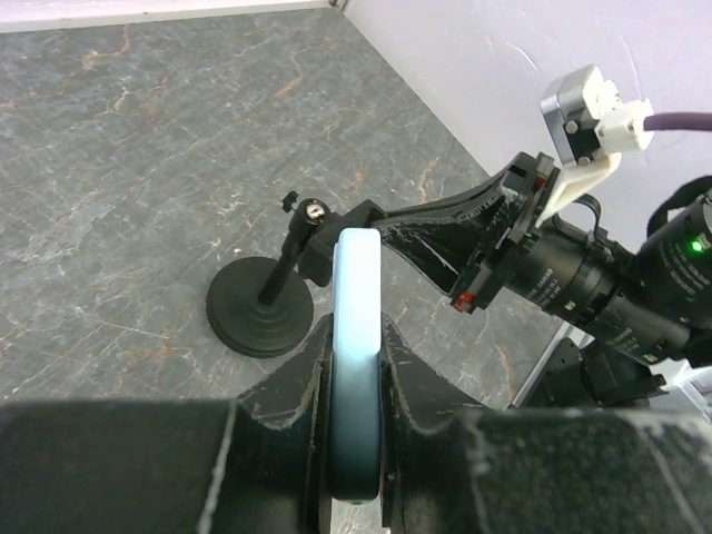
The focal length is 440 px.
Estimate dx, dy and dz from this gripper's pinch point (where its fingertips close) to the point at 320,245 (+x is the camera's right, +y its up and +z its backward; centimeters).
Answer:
(-2.7, 3.4, -14.9)

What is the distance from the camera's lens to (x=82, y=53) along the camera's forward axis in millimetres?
515

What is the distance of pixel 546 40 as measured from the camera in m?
0.682

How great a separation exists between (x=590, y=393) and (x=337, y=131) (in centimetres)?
49.6

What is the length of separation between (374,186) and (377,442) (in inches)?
22.11

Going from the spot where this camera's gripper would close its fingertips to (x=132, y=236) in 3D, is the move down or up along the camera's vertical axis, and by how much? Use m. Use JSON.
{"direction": "up", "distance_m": 0.051}

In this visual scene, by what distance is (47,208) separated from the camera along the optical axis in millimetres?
412

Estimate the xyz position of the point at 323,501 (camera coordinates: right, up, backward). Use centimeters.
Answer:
(-0.8, -4.6, -8.6)

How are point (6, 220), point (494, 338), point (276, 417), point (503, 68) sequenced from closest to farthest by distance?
point (276, 417) → point (6, 220) → point (494, 338) → point (503, 68)

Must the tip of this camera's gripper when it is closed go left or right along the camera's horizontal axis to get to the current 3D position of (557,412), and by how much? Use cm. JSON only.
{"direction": "right", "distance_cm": 1.7}

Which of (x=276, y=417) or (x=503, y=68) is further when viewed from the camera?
(x=503, y=68)

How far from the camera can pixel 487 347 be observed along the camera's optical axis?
588mm

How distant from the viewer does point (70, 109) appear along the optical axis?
18.59 inches

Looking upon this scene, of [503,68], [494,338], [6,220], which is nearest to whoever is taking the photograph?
[6,220]

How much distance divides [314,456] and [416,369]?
0.106 ft

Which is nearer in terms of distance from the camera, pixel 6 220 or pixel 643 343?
pixel 643 343

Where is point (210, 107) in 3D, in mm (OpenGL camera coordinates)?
(-198, 210, -566)

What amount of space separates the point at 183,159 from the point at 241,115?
120 millimetres

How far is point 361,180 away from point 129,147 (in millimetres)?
297

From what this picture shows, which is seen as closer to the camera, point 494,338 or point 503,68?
point 494,338

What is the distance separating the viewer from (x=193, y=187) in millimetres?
497

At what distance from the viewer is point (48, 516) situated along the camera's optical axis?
0.029 m

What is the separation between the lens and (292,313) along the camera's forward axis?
1.503ft

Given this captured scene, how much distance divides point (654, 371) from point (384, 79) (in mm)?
622

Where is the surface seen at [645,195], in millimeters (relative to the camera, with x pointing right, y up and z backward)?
(453, 117, -691)

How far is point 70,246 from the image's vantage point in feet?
1.330

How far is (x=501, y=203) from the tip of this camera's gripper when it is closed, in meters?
0.143
